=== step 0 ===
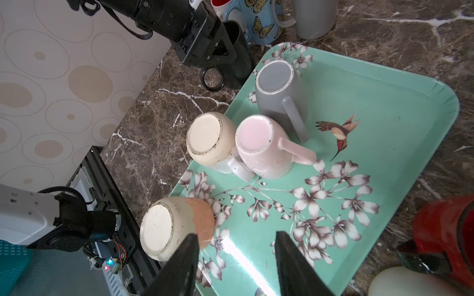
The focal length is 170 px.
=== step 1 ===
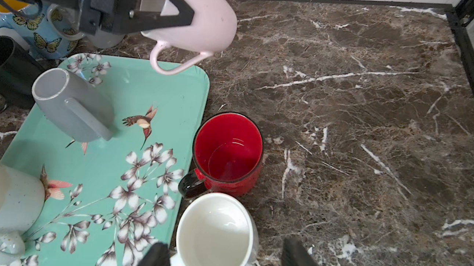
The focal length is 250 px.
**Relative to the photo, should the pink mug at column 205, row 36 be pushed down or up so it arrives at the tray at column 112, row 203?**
down

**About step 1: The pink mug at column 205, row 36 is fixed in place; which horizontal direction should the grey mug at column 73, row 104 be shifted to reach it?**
right

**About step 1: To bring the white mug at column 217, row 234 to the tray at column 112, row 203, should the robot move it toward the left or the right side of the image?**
left

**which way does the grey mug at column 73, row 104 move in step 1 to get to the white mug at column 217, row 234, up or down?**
down

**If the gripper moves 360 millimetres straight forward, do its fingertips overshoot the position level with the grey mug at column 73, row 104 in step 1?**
Yes

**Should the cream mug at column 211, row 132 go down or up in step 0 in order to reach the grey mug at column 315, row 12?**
up

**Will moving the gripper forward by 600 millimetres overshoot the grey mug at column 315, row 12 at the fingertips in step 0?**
Yes

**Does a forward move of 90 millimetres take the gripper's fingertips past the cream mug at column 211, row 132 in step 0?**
No

